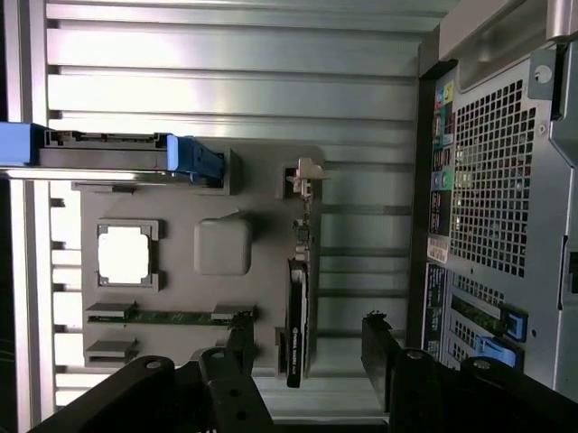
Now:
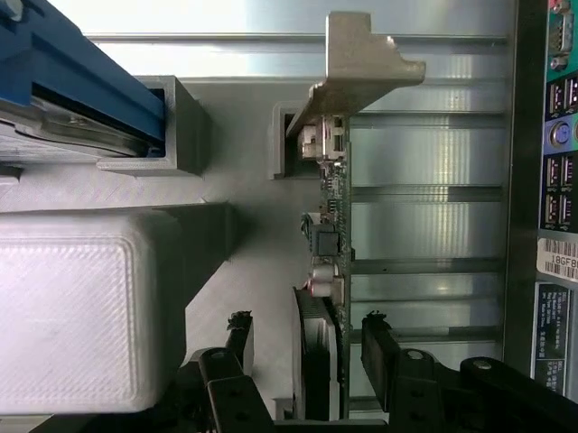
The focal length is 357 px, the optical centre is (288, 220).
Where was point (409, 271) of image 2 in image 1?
[356, 254]
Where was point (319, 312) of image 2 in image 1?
[299, 267]
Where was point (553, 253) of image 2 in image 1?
[434, 247]
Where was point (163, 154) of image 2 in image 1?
[221, 186]
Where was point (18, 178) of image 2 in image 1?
[132, 193]
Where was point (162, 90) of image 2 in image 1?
[222, 154]
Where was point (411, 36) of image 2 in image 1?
[360, 118]
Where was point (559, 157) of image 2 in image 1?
[437, 192]
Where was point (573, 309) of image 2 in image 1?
[447, 279]
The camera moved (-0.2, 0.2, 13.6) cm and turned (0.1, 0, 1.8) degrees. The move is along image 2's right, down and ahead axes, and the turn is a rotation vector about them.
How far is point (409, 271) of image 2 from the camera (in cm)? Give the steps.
In image 1: (356, 254)
Lens distortion: small
Without the rotation = (356, 254) rotated by (-0.1, 0, -1.8) degrees = (357, 252)
Shift in x = 357 - 409 = -52 px
Pixels from centre = 357 - 288 = 69 px
Depth = (focal length * move right - pixels from centre * move ahead) / shift = (357 * (-0.2) - 69 * 13.6) / (-52) = (-71.4 - 938.4) / (-52) = -1009.8 / (-52) = 19.4 cm
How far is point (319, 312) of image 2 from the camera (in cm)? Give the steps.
In image 1: (299, 267)
Lens distortion: small
Without the rotation = (299, 267) rotated by (-0.1, 0, -1.8) degrees = (300, 267)
Shift in y = 267 - 312 = -45 px
Pixels from centre = 267 - 220 = 47 px
Depth = (focal length * move down - pixels from centre * move ahead) / shift = (357 * 0.2 - 47 * 13.6) / (-45) = (71.4 - 639.2) / (-45) = -567.8 / (-45) = 12.6 cm
